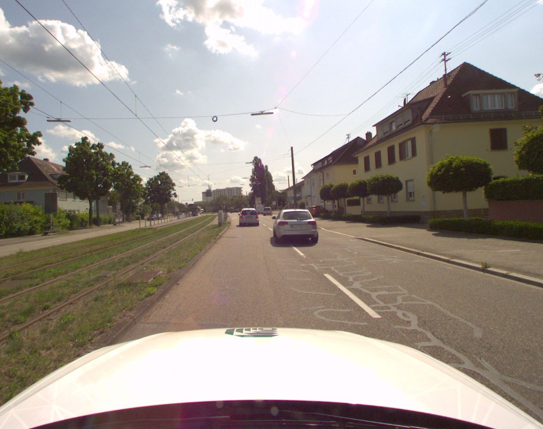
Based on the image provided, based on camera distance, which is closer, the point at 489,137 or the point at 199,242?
the point at 199,242

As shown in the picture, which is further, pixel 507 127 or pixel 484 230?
pixel 507 127

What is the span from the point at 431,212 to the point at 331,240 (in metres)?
11.7

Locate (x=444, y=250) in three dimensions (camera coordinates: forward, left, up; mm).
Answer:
(10078, -5165, -1054)

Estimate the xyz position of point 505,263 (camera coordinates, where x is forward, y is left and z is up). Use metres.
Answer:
(7.85, -5.36, -1.11)

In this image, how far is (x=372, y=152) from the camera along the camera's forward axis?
30.9 metres

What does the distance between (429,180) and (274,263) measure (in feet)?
35.4

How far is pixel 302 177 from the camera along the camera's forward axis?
196 ft

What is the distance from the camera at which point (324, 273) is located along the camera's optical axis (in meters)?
7.49

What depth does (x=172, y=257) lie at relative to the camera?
405 inches

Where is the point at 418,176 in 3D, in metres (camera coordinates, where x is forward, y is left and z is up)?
(23.74, -10.45, 2.72)

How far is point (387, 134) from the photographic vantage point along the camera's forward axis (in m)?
28.9

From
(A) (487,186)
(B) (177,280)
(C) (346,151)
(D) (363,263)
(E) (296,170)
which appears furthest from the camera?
(E) (296,170)

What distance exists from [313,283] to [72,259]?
30.2 ft

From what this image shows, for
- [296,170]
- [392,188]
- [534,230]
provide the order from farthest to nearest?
1. [296,170]
2. [392,188]
3. [534,230]

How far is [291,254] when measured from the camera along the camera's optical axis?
35.0 ft

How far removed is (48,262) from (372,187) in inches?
787

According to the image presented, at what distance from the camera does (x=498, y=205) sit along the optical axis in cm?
1688

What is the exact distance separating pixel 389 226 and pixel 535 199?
7144mm

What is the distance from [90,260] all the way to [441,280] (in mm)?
10514

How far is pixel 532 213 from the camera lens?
49.5 ft

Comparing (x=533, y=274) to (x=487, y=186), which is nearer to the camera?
(x=533, y=274)

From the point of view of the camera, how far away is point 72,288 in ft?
21.8
